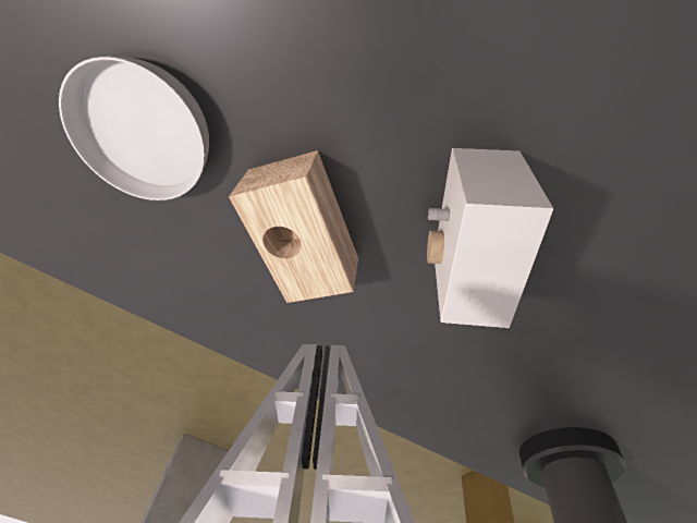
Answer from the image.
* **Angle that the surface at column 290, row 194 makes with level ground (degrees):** 0
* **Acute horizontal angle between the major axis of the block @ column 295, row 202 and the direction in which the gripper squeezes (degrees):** 72
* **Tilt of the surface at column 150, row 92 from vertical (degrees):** 90
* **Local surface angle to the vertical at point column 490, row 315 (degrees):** 90
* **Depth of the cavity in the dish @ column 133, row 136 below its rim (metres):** 0.013
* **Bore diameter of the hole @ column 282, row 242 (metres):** 0.023
